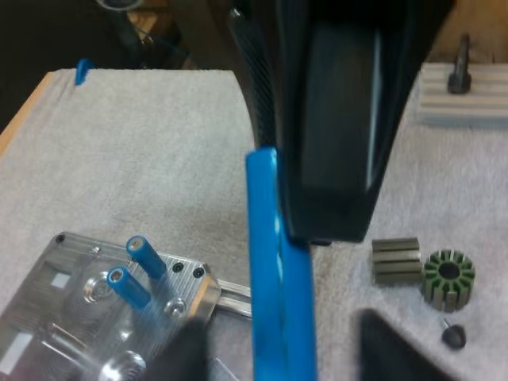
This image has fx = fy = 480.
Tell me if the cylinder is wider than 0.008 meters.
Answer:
Yes.
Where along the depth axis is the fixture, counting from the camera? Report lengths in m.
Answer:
Approx. 0.42 meters.
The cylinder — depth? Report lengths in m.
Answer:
Approx. 0.40 meters.
